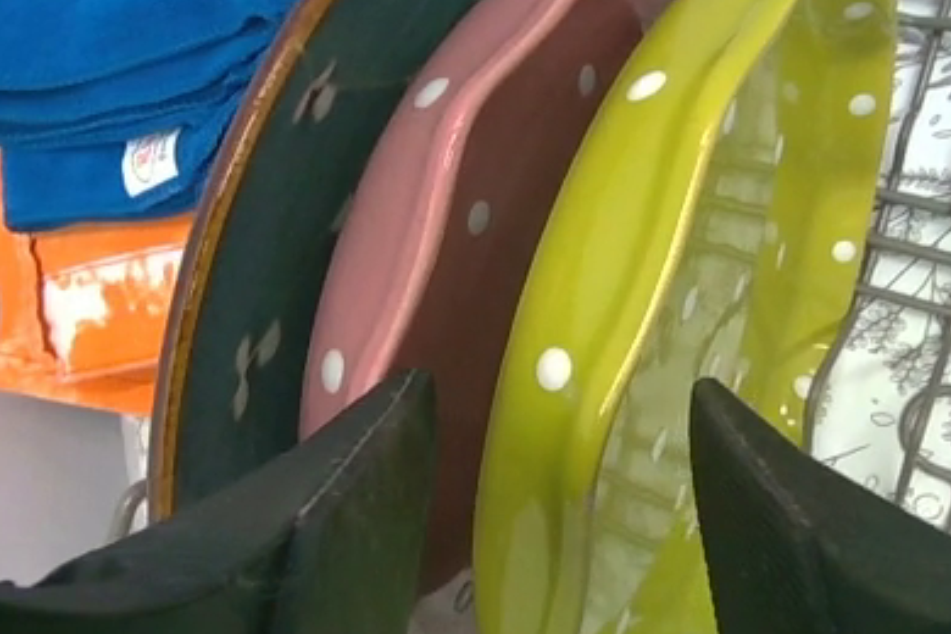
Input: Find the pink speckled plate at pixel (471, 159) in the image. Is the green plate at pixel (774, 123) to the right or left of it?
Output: right
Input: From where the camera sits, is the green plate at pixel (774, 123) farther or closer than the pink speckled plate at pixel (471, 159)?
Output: farther
